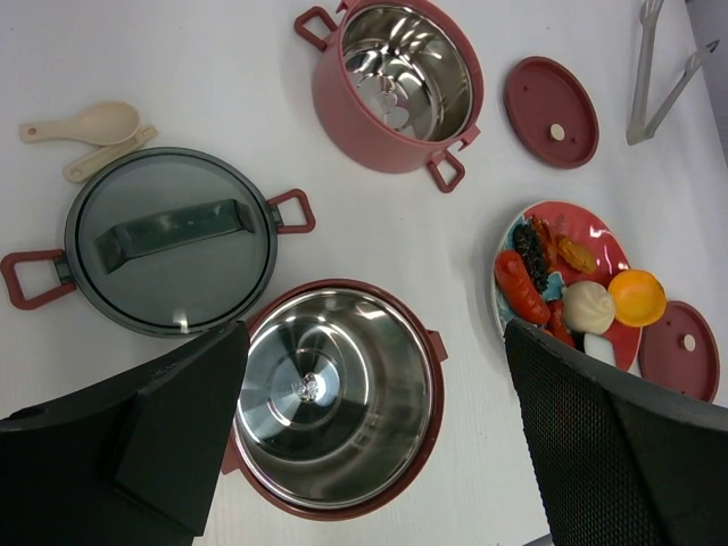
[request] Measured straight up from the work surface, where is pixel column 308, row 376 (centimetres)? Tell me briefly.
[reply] Pixel column 308, row 376 is 1.7 centimetres above the work surface.
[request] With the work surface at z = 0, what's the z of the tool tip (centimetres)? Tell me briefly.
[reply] The tool tip's height over the work surface is 22.0 centimetres.
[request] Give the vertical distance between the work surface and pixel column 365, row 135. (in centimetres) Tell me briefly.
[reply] Pixel column 365, row 135 is 4.0 centimetres above the work surface.
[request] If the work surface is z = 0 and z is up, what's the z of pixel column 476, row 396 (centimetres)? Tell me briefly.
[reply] Pixel column 476, row 396 is 0.0 centimetres above the work surface.
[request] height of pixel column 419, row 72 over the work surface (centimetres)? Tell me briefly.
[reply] Pixel column 419, row 72 is 2.2 centimetres above the work surface.
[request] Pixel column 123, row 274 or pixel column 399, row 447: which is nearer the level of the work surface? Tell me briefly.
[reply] The one that's lower is pixel column 123, row 274.
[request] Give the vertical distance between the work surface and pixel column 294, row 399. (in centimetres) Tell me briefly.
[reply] Measured up from the work surface, pixel column 294, row 399 is at 1.5 centimetres.
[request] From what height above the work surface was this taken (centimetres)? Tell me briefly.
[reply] The camera is 35.6 centimetres above the work surface.
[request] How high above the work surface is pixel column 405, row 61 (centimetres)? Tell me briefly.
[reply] Pixel column 405, row 61 is 2.3 centimetres above the work surface.
